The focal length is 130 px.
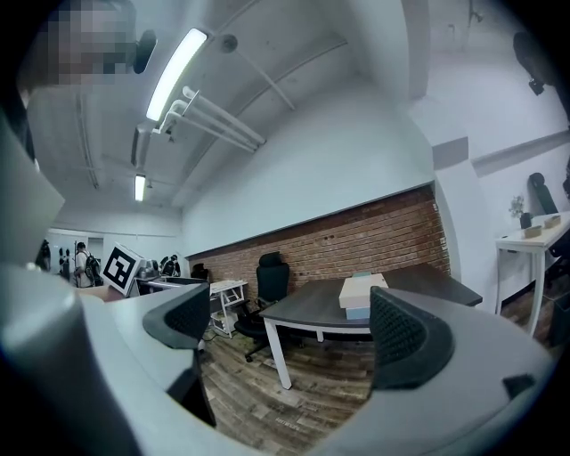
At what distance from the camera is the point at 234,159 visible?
2312 millimetres

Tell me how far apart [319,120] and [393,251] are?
1.671m

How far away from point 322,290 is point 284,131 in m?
2.005

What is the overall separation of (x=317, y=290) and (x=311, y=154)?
142.1cm

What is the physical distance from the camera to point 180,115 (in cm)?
109.8

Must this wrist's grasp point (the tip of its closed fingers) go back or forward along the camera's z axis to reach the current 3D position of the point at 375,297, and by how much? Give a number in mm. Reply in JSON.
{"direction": "back", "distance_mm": 38}

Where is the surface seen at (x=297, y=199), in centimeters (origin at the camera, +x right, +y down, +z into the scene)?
(12.6, -26.6, 150.3)

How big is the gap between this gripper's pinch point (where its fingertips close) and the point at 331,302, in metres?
0.881

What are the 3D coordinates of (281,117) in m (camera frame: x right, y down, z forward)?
(-0.060, -1.628, 1.754)

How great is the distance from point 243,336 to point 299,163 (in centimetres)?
244.4

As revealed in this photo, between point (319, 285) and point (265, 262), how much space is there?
29.40 inches

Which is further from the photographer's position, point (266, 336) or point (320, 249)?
point (320, 249)

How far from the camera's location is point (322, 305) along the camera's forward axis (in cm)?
76.4

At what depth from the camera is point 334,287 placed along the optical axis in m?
1.067

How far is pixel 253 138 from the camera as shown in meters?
1.826

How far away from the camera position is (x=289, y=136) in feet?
5.360

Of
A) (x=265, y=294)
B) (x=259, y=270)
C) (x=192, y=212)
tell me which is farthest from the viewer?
(x=192, y=212)

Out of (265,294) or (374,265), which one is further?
(265,294)

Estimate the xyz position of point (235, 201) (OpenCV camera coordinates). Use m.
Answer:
(-0.838, -0.364, 2.161)

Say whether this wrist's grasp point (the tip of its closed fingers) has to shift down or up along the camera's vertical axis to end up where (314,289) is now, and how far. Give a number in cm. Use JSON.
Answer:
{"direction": "down", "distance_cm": 54.3}

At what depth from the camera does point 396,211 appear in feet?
3.424

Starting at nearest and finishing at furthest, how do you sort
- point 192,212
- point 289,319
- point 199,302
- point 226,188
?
point 199,302 → point 289,319 → point 226,188 → point 192,212

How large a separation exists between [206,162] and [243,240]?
1883 mm

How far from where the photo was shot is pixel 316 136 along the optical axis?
1412 mm

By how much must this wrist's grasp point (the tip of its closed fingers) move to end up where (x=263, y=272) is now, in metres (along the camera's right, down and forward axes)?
(-0.285, 0.576, 1.569)

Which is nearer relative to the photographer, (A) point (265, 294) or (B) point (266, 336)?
(B) point (266, 336)

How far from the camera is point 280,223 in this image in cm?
160.2
